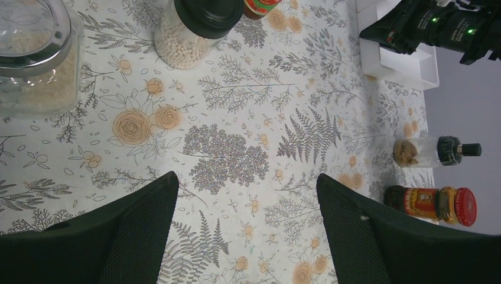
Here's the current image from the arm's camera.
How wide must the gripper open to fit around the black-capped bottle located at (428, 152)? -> 5.9 cm.
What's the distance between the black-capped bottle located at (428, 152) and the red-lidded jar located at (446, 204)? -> 12.4 cm.
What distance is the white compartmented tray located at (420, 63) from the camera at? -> 68.1 cm.
